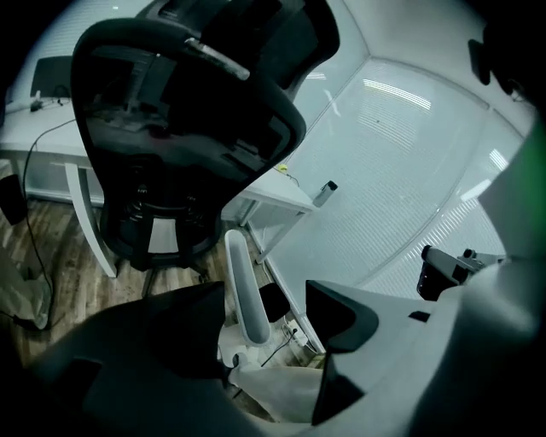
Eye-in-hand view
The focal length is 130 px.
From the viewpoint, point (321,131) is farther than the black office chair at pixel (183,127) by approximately 81.4 cm.
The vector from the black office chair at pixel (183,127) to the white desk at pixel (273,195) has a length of 42.0 cm.
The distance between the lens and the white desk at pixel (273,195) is 56.0 cm.
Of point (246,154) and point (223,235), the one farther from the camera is point (223,235).
